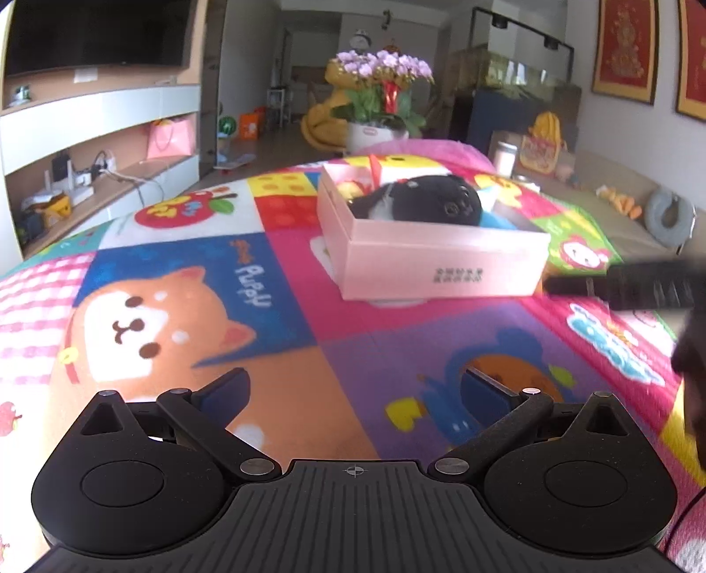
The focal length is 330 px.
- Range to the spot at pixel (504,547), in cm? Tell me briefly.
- The camera is separated from the spot at pixel (504,547) by 3.6 cm.
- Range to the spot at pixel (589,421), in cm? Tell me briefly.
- The camera is separated from the spot at pixel (589,421) by 6.8 cm.
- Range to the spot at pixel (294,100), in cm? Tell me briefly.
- The camera is separated from the spot at pixel (294,100) by 491.9 cm.
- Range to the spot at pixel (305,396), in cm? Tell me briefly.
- The camera is separated from the spot at pixel (305,396) by 18.6 cm.
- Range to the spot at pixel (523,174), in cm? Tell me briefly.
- The camera is separated from the spot at pixel (523,174) by 173.2 cm.
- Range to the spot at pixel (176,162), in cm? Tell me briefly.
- The camera is separated from the spot at pixel (176,162) by 181.4 cm.
